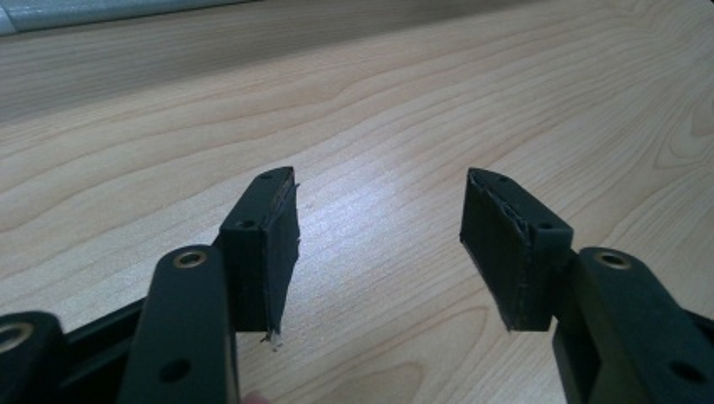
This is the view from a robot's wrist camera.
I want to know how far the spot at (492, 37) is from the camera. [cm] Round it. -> I'd say 26 centimeters.
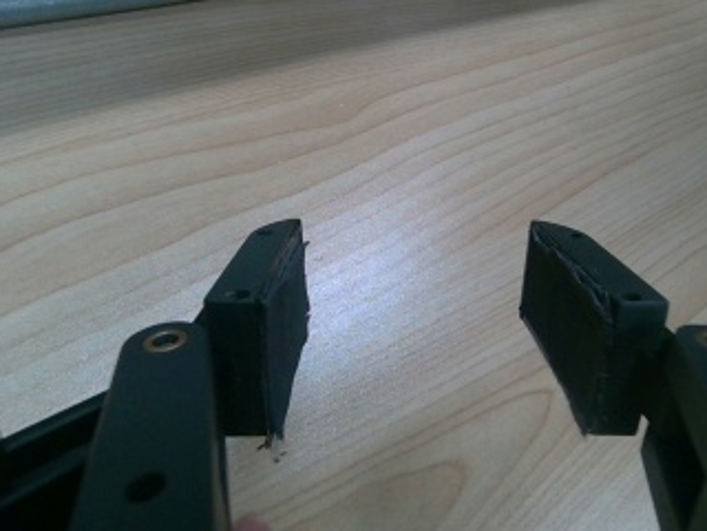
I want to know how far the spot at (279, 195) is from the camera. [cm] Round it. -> I'd say 16 centimeters.
